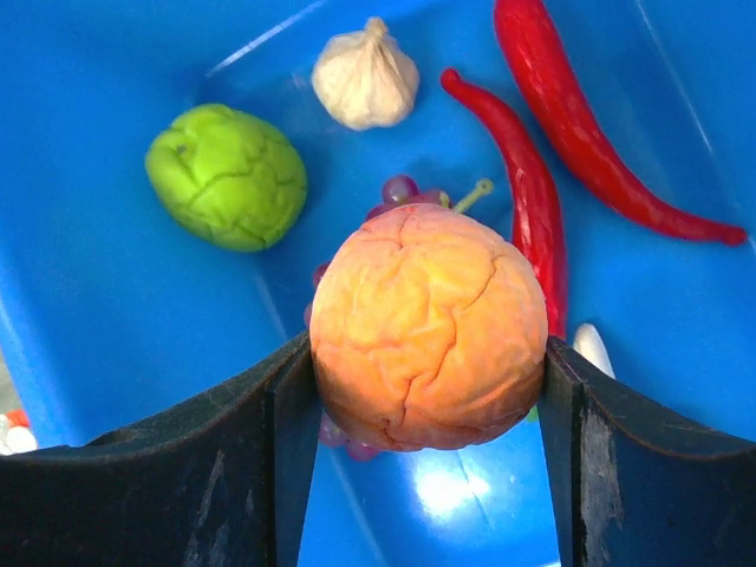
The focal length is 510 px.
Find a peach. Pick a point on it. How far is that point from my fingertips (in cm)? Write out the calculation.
Where the fingertips would meet: pixel (434, 345), depth ≈ 14.9 cm
Peach: pixel (429, 307), depth ≈ 11.5 cm
Ahead = object depth − fingertip depth = 11.5 − 14.9 = -3.4 cm
Right of the fingertips ≈ 0.0 cm
Down from the fingertips ≈ -1.3 cm
Distance = √(ahead² + right² + down²) = √((-3.4)² + 0.0² + (-1.3)²) = 3.6 cm
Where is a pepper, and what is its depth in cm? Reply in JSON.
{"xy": [523, 24], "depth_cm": 23.0}
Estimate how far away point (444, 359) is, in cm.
11.3
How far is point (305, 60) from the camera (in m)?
0.277
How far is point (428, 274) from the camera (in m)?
0.117
